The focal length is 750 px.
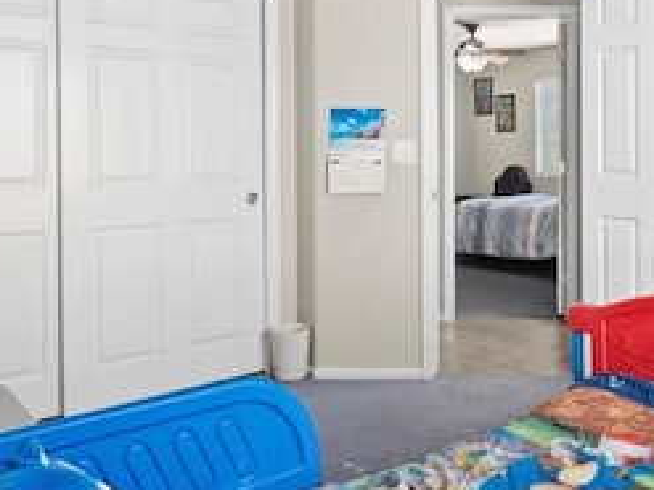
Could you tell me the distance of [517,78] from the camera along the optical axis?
27.1ft

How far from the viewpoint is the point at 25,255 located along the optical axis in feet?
11.2

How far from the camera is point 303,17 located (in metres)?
3.89

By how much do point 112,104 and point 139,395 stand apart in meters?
1.34

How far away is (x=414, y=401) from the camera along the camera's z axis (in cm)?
349

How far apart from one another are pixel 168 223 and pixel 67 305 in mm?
552

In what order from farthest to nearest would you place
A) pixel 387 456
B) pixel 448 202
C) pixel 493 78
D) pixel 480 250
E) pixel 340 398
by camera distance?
pixel 493 78 → pixel 480 250 → pixel 448 202 → pixel 340 398 → pixel 387 456

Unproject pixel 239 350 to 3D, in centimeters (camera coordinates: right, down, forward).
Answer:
(-40, 52, 401)

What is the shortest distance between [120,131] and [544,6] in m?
2.67

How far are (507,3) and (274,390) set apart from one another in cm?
375

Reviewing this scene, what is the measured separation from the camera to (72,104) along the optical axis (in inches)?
135

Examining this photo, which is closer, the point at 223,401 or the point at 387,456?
the point at 223,401

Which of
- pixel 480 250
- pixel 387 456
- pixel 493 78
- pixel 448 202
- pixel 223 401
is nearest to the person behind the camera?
pixel 223 401

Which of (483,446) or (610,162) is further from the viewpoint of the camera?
(610,162)

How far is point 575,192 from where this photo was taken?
15.0 ft

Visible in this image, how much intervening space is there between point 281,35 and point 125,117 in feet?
2.96

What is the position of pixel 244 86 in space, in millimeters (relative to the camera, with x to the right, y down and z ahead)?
(-393, -819, 3881)

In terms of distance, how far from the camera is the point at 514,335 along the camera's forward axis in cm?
461

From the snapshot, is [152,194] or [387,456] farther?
[152,194]

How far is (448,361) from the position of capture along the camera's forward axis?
4.13 metres

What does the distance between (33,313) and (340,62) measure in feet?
5.83

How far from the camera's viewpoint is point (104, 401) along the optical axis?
145 inches

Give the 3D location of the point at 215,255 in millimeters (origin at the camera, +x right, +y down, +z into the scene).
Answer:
(-516, 35, 3900)
